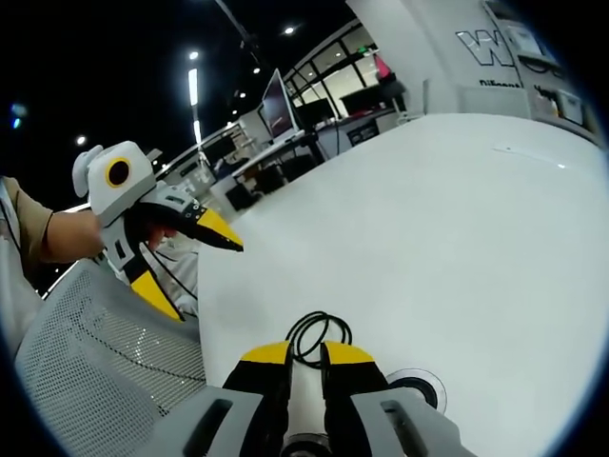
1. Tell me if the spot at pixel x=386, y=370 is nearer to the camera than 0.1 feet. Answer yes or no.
no
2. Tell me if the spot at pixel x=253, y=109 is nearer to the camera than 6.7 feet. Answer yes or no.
no
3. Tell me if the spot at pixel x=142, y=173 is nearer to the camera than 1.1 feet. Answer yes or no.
yes
